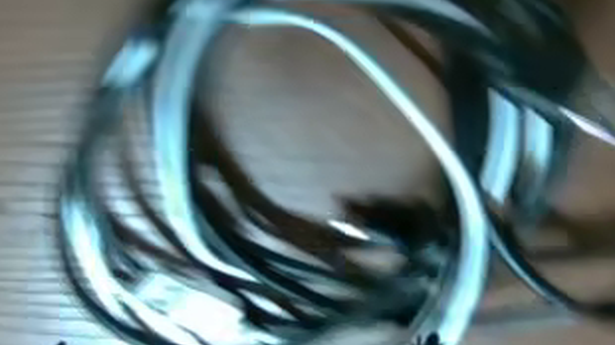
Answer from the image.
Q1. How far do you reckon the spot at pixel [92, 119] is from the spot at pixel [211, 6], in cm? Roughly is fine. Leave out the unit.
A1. 5

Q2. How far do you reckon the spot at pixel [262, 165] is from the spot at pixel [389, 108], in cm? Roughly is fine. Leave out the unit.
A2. 4

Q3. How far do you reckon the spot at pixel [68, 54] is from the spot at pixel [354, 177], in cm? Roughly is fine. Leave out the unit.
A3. 8

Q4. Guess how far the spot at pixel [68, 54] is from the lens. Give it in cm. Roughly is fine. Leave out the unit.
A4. 17

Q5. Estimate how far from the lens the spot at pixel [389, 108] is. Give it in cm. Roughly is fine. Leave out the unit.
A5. 18

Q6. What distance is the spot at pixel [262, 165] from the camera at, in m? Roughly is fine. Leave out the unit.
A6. 0.18

